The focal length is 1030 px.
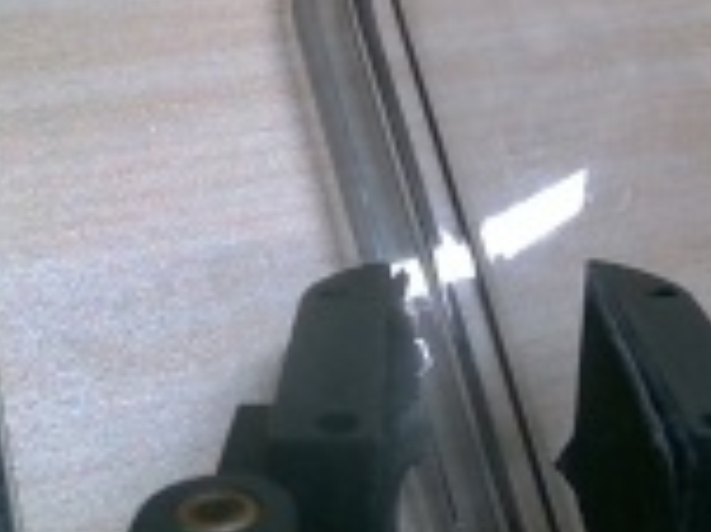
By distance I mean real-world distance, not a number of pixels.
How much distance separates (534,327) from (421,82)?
33 mm

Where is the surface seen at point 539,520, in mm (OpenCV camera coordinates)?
(20, 27, 108)

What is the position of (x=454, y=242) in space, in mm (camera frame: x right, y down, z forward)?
(12, -3, 119)

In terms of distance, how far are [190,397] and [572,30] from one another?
2.70 inches

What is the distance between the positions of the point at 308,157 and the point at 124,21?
2.6 cm

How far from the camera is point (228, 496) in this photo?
2.82 inches

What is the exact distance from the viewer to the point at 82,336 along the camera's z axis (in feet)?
0.353

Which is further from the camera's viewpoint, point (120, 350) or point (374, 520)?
point (120, 350)

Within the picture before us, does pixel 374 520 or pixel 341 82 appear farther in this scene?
pixel 341 82

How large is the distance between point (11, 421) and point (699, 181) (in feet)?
0.287

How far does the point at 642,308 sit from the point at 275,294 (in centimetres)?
4.2

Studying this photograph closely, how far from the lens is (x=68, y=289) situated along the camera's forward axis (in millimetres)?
109

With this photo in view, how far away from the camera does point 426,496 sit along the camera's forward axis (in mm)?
108

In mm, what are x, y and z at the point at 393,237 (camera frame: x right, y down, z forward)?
(4, -3, 118)

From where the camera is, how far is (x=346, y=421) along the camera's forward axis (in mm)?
77

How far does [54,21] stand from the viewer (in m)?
0.118

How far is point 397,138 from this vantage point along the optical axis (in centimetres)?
12.2

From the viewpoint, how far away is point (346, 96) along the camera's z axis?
0.122 meters

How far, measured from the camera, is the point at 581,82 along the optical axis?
13.1 centimetres
